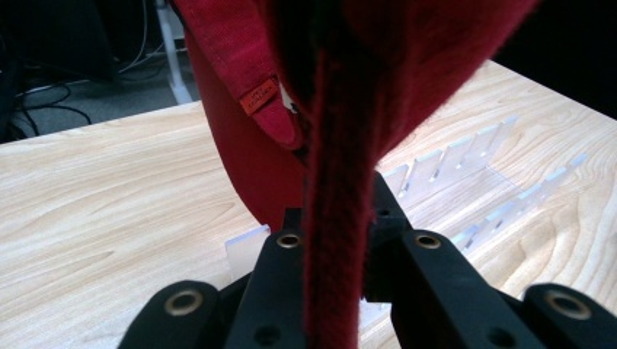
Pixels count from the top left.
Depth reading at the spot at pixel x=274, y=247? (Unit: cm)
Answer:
7.4
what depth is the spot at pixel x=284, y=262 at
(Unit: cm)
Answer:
6.9
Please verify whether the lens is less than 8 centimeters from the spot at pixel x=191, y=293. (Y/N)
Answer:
Y
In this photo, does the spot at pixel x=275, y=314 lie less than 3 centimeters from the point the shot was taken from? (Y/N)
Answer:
N
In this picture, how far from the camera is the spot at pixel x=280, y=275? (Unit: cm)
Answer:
6.5
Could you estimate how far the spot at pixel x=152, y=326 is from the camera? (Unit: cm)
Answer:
5.2
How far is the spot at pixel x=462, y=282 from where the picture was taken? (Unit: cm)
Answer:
6.0
